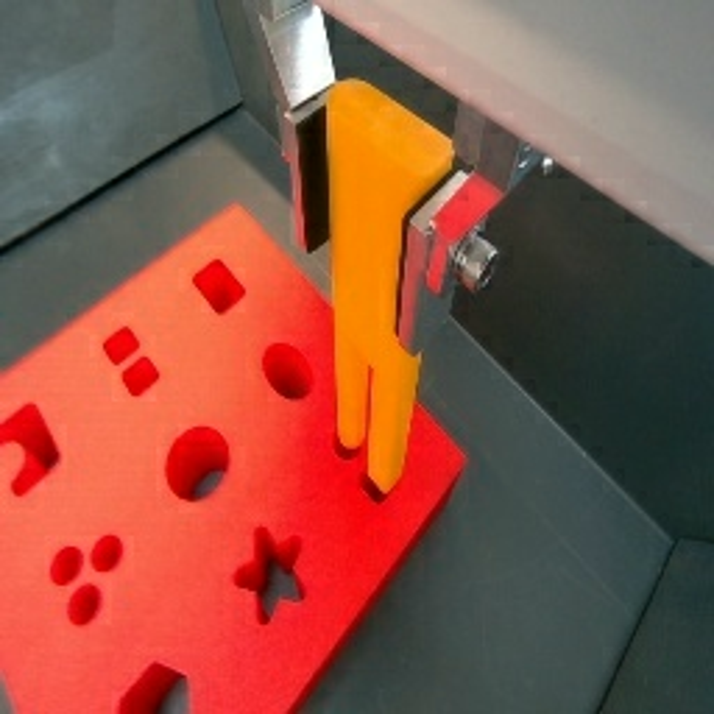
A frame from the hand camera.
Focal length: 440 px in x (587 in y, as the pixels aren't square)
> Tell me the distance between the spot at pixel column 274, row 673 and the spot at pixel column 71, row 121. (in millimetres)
403 millimetres
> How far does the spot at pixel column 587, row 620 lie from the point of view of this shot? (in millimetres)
272 millimetres
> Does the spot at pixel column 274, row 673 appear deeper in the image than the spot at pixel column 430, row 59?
yes
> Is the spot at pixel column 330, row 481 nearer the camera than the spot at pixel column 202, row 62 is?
yes
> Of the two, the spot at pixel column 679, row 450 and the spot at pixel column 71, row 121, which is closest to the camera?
the spot at pixel column 679, row 450
